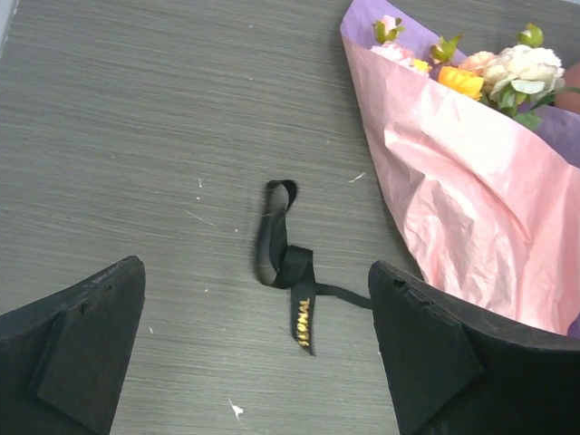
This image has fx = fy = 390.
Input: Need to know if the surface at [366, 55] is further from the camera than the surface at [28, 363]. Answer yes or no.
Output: Yes.
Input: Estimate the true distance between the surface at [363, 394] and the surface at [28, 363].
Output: 16.4 inches.
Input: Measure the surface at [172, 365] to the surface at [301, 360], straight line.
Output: 5.4 inches.
